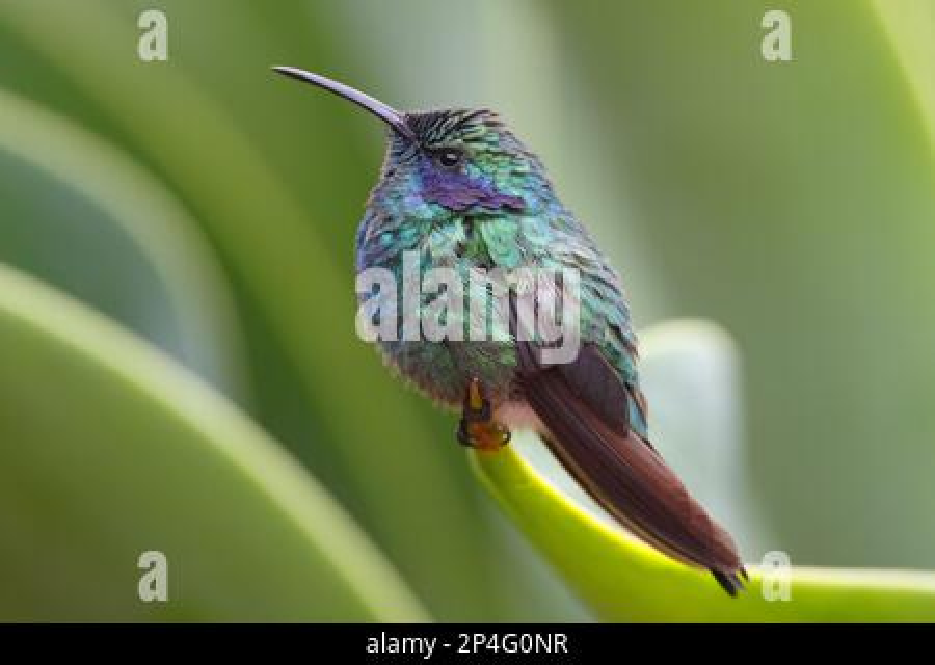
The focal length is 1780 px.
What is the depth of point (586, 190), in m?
0.243
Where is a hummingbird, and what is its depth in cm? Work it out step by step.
Position in the image: (508, 375)
Edges: (291, 67), (732, 595)
Span in the image = √((732 − 291)² + (595 − 67)²) = 688 px
Physical span ≈ 9.5 cm
Distance from the camera = focal length × physical span ÷ span in the image = 1780 × 9.5 ÷ 688 = 24.6 cm
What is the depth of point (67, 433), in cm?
22.4
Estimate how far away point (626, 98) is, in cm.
24.3
